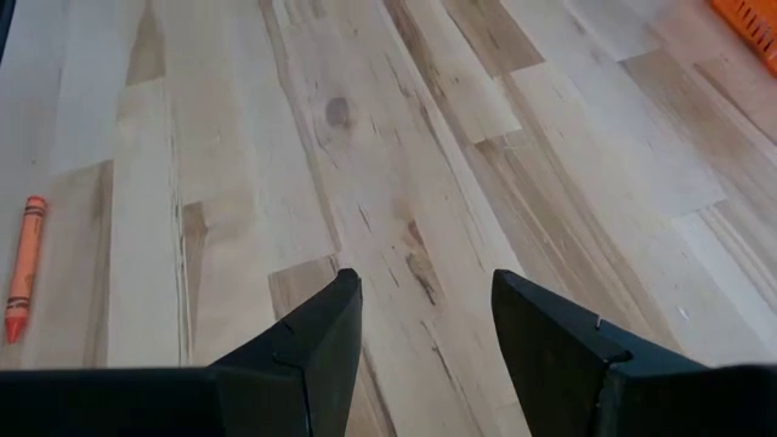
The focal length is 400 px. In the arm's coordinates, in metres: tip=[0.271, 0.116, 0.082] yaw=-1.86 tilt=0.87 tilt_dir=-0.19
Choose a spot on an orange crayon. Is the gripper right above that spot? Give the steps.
Orange crayon: pixel (17, 308)
Spot straight below the gripper: (441, 350)
Offset right in the picture ≈ -0.228 m
Offset up in the picture ≈ 0.023 m
Picture right, in the arm's axes = (cos(yaw), sin(yaw)) = (cos(-1.86), sin(-1.86)) = (-0.285, -0.958)
Picture up, in the arm's axes = (-sin(yaw), cos(yaw)) = (0.958, -0.285)
Move = offset right * picture right + offset up * picture up = -0.228 * (-0.285, -0.958) + 0.023 * (0.958, -0.285) = (0.087, 0.212) m
Goal = tip + move = (0.271, 0.116) + (0.087, 0.212) = (0.358, 0.328) m
Distance to move = sqrt(0.087^2 + 0.212^2) = 0.229 m
Lined up (within 0.02 m)? 0.229 >= 0.02, so no
